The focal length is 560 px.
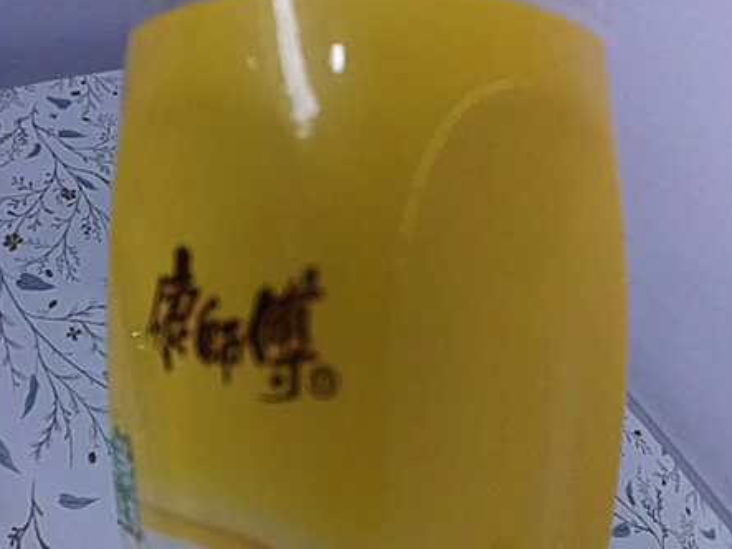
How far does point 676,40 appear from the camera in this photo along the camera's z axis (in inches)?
17.09

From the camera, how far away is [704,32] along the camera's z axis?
1.353 feet

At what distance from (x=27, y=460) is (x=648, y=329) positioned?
57.6cm

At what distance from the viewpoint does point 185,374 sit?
5.0cm

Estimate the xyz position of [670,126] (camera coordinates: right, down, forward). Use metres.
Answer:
(0.288, -0.138, 0.467)

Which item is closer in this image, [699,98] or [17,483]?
[17,483]

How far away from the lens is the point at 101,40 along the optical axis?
62.2cm

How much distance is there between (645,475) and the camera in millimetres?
497

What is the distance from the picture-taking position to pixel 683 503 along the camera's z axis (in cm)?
48.9

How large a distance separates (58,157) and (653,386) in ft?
2.184

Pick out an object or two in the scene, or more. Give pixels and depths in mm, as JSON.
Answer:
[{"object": "yellow bottle", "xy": [372, 275], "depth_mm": 47}]

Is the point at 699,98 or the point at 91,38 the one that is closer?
the point at 699,98

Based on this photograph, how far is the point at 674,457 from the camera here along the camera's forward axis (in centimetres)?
53.8

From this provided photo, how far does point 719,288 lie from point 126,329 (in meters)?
0.559

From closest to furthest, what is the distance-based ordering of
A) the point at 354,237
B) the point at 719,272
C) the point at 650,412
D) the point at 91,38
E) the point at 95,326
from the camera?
the point at 354,237, the point at 95,326, the point at 719,272, the point at 650,412, the point at 91,38

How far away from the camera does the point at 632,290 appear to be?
0.547 m

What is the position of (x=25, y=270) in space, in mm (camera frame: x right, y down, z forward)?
(-278, -1, 403)

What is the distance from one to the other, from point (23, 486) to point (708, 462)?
0.645m
